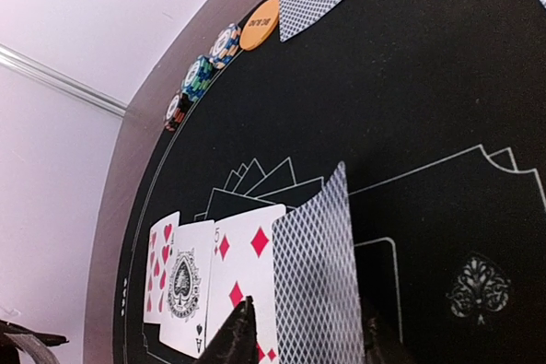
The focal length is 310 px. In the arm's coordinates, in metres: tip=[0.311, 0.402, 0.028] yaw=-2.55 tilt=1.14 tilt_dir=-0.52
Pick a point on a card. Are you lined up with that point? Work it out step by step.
Card: pixel (189, 271)
Going straight down, the gripper lands at: (316, 313)
Gap right in the image ~ -0.111 m
Gap up in the image ~ 0.024 m
Image right, in the arm's axes = (cos(yaw), sin(yaw)) = (cos(-2.55), sin(-2.55)) = (-0.830, -0.558)
Image up, in the arm's axes = (-sin(yaw), cos(yaw)) = (0.558, -0.830)
Move = gap right * image right + gap up * image up = -0.111 * (-0.830, -0.558) + 0.024 * (0.558, -0.830) = (0.106, 0.042) m
Target = tip + move = (0.311, 0.402) + (0.106, 0.042) = (0.417, 0.444) m
Distance to move = sqrt(0.106**2 + 0.042**2) = 0.114 m
Lined up (within 0.02 m)? 0.114 >= 0.02, so no
